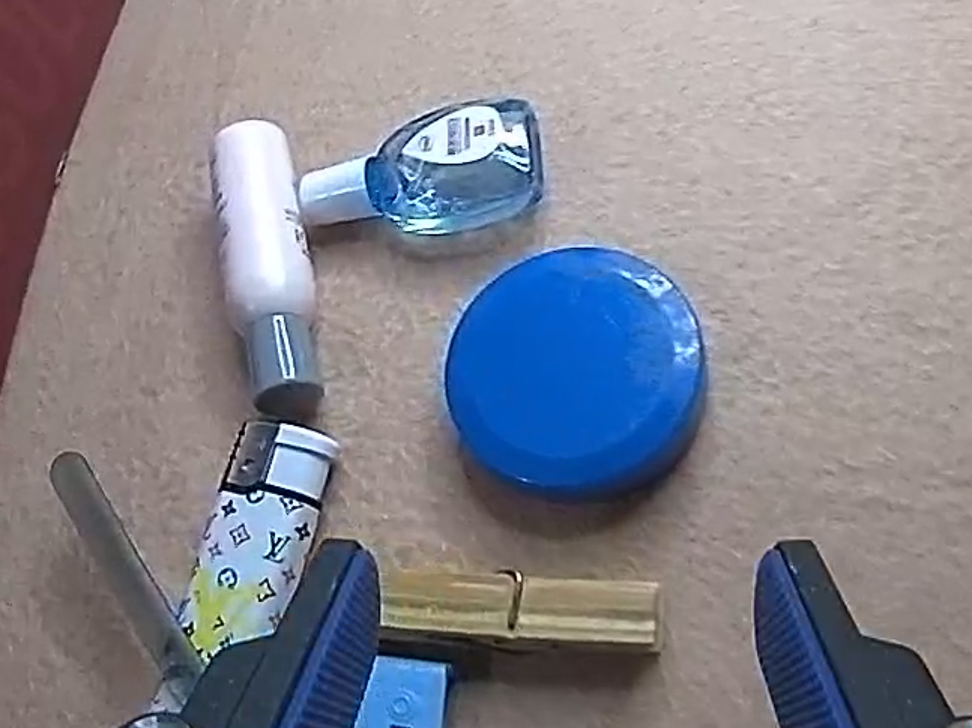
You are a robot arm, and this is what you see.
1. A crop window starts centred on the image; to move it farther from the patterned lighter, should it slide left or right?
A) right
B) left
A) right
2. If the wrist camera rolled 180 degrees about its lens axis, on which side of the blue drop bottle near 454,171 would the patterned lighter appear, right or left?
A) left
B) right
B) right
3. If y coordinates were measured upward from the bottom edge of the photo, which of the blue round lid or the blue drop bottle near 454,171 would have the larger y?
A) the blue round lid
B) the blue drop bottle
B) the blue drop bottle
